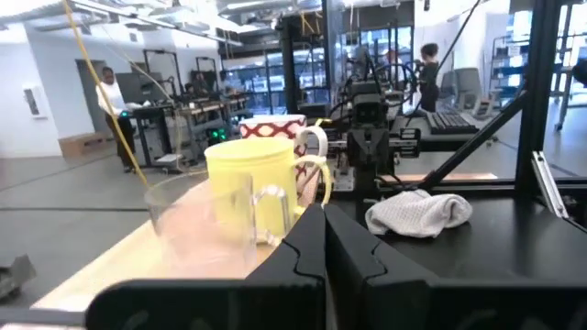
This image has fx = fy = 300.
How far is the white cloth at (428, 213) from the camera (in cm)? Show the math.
Physical size ≈ 20.4 cm
Edges: (366, 213), (471, 213)
Size in pixels = 471 − 366 = 105 px
Distance = focal length × physical size ÷ size in pixels = 300 × 20.4 ÷ 105 = 58.3 cm
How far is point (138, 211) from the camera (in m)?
2.98
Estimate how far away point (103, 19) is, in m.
4.95
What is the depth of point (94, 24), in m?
4.92
